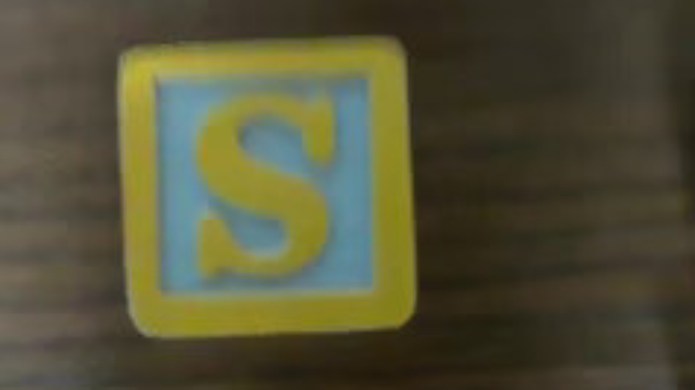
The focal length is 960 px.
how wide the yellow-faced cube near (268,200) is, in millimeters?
30

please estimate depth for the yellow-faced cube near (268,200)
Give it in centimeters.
10.0

